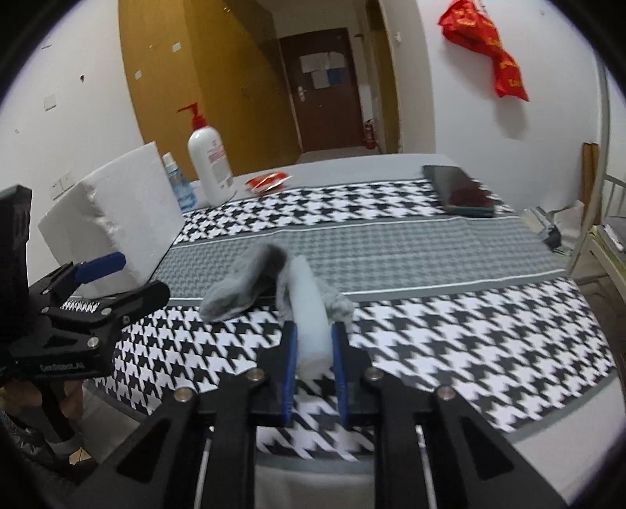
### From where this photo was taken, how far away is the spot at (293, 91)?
About 2.945 m.

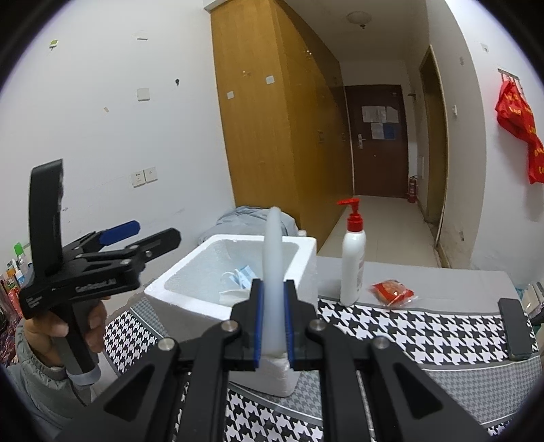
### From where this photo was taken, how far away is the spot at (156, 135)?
About 1.043 m.

